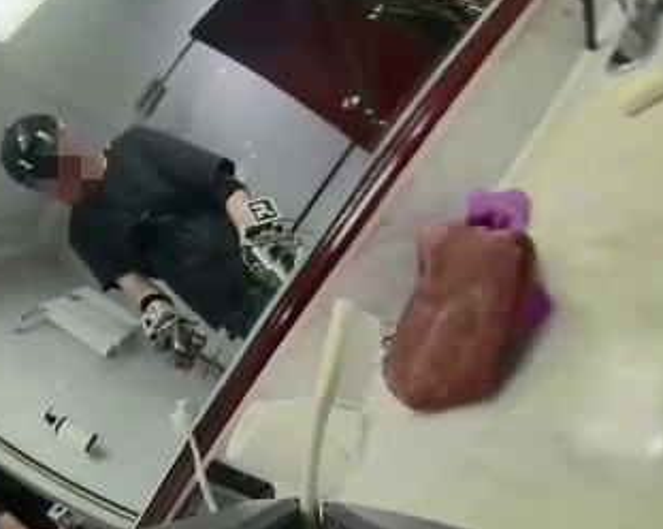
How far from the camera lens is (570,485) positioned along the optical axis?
11.1 centimetres

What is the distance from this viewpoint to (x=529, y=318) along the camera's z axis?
0.657 feet

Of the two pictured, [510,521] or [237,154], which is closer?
[510,521]

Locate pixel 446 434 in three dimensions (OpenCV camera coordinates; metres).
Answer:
(0.085, 0.118, 0.203)

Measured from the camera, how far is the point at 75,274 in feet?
5.09

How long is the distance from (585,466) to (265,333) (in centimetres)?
30.0

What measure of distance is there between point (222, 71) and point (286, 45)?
0.84 meters

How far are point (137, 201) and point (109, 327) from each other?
0.71m

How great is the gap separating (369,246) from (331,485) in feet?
0.80

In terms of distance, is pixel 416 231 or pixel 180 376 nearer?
pixel 416 231

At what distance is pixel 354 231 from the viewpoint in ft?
1.11

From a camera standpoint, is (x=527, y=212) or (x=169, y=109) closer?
(x=527, y=212)

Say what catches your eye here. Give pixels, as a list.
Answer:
- toothbrush (322, 404)

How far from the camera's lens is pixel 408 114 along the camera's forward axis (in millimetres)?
341

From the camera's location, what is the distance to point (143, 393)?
1071 millimetres

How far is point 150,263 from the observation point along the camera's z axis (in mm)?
898

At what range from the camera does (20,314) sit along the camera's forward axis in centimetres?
96.8

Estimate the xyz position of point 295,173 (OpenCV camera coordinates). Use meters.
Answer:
(-0.258, -0.665, 2.359)
